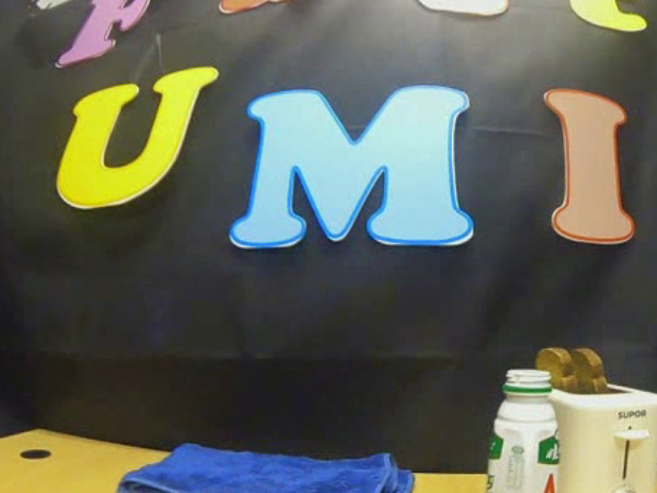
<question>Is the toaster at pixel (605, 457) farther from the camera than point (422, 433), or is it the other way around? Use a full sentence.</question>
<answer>Of the toaster at pixel (605, 457) and point (422, 433), the one with the larger depth is point (422, 433).</answer>
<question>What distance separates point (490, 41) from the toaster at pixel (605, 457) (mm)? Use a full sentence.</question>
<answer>A string stretched from point (490, 41) to the toaster at pixel (605, 457) would measure 763 mm.</answer>
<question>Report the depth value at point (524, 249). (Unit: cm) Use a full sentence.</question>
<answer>In camera coordinates, point (524, 249) has a depth of 62.2 cm.</answer>
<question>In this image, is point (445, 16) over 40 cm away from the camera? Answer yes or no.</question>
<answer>yes</answer>
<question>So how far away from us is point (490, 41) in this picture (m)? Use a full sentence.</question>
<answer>The range from the camera to point (490, 41) is 0.726 m.</answer>
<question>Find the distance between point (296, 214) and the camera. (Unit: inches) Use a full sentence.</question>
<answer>Measured from the camera, point (296, 214) is 26.2 in away.</answer>
